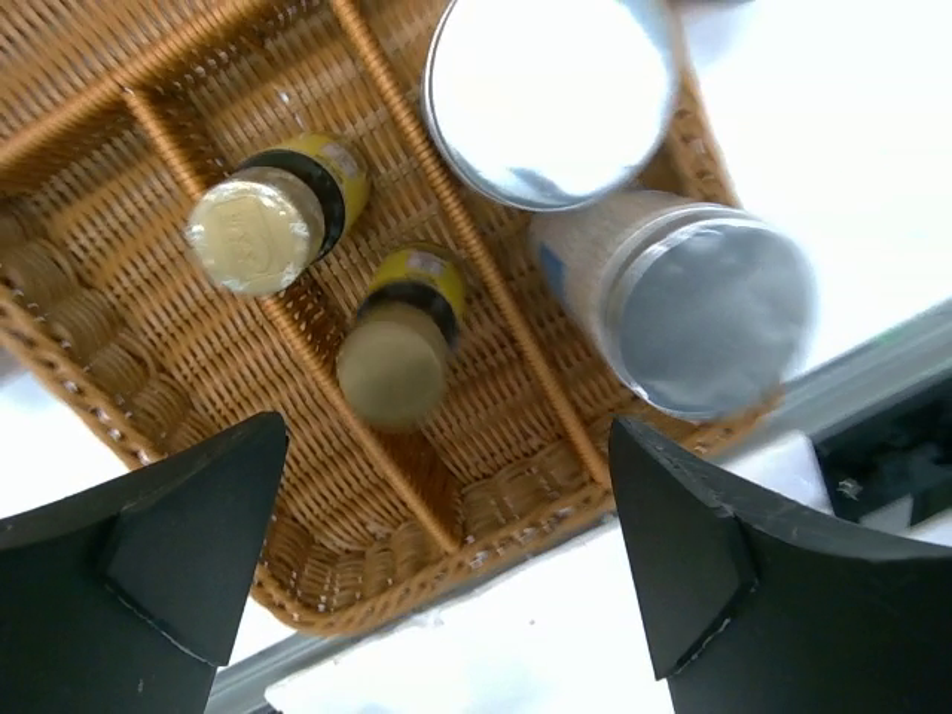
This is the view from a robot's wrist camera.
(1) How far is the wicker tray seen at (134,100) displaced sideways from the gripper fingers? No need to be exact. Answer in a sentence.
Solution: The left-right offset of the wicker tray with respect to the end effector is 12 cm left.
(2) How far is the jar seen at (689,293) displaced sideways from the gripper fingers? No need to be exact. Answer in a sentence.
Solution: The left-right offset of the jar seen at (689,293) with respect to the end effector is 6 cm right.
(3) So how far away from us is the wicker tray in this picture? No need to be exact. Answer in a sentence.
Solution: Looking through the camera, the wicker tray is about 21 cm away.
(4) Depth of the jar seen at (689,293) from the viewer? No need to be exact. Answer in a sentence.
Solution: The jar seen at (689,293) has a depth from the camera of 15 cm.
